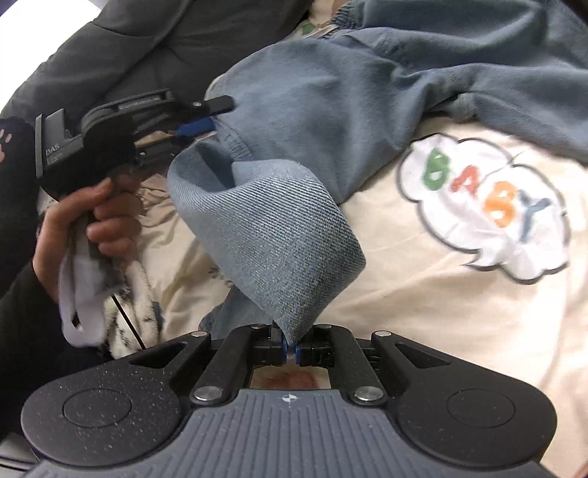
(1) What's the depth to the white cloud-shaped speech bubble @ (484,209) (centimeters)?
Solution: Estimated at 18.7 centimeters.
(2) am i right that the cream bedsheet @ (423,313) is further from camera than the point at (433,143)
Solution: no
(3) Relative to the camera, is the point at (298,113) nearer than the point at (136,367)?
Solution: no
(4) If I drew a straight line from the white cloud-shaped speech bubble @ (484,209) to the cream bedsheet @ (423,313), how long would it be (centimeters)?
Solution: Best guess: 10.3 centimeters.
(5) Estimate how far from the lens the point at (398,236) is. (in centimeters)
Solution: About 22.9 centimeters from the camera.
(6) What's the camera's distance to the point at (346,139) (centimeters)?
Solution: The depth is 25.5 centimeters.
